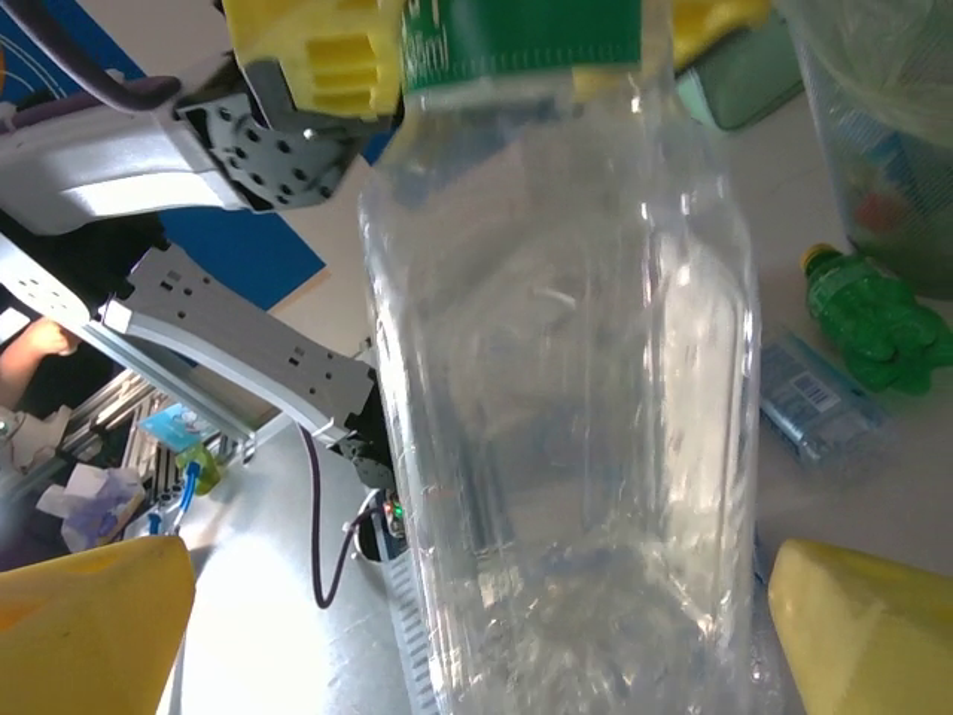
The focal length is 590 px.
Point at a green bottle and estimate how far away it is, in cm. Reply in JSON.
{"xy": [891, 338], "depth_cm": 37.4}
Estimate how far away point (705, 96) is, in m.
0.643
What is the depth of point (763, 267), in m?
0.545
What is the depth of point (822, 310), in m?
0.432
